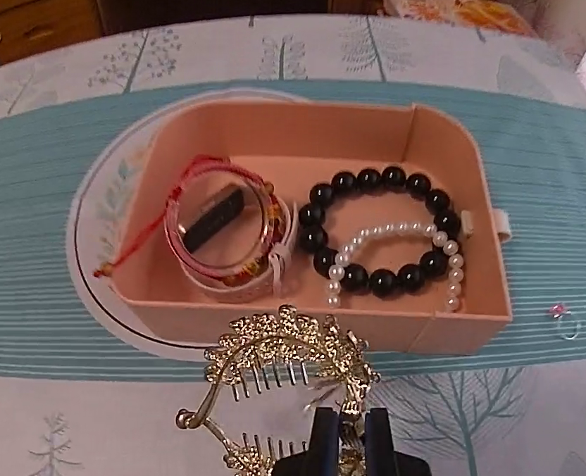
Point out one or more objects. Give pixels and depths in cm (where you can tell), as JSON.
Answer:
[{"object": "pink box", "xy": [456, 332], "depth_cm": 17.2}, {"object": "pink stone", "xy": [565, 321], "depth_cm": 20.6}, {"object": "pearl bracelet", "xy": [393, 231]}, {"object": "gold filigree hair comb", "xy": [287, 353]}, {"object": "black bead bracelet", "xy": [375, 180]}]

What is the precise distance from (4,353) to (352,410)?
0.207m

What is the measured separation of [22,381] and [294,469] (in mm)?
186

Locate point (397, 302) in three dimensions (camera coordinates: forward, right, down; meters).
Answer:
(0.212, 0.053, 0.032)

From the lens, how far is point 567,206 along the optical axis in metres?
0.251

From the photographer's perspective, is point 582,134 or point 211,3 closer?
point 582,134

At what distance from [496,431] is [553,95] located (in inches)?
11.79

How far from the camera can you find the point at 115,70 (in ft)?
1.113

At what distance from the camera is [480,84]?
12.65 inches

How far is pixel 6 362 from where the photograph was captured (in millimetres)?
200

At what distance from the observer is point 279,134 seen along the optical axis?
25.3 cm

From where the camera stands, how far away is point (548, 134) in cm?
29.1

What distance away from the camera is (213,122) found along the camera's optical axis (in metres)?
0.246

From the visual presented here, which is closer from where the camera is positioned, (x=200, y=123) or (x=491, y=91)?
(x=200, y=123)

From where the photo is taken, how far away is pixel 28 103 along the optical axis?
326 millimetres

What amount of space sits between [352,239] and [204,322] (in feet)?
0.278

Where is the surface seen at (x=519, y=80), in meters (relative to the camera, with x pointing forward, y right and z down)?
(0.329, 0.193, -0.147)

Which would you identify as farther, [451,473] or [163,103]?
[163,103]
